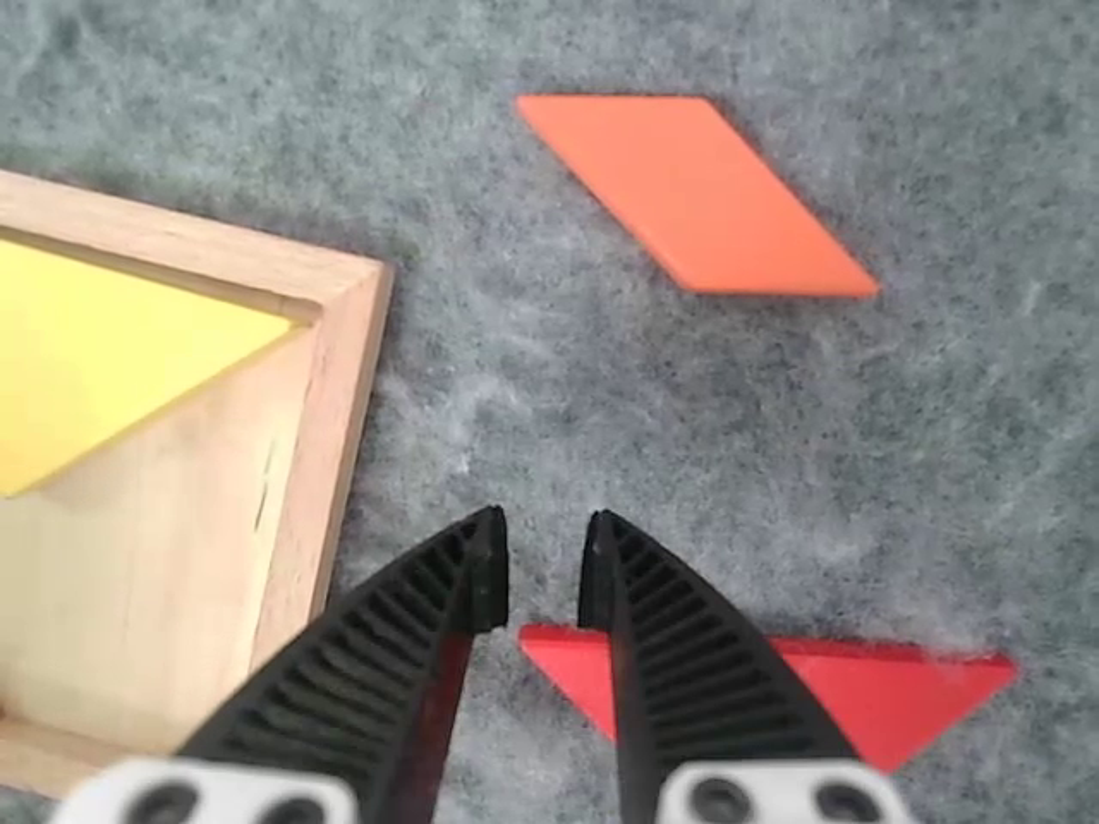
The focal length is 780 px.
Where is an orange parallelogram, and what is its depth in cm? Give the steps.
Pixel: (696, 193)
Edge pixels: (643, 246), (750, 145)
Size in pixels = sqrt((750 - 643)**2 + (246 - 145)**2) = 147 px
Real size ~ 2.6 cm
Depth = focal length * real size / size in pixels = 780 * 2.6 / 147 = 13.8 cm
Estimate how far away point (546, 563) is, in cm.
15.8
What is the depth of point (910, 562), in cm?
15.3
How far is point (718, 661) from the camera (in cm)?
9.3
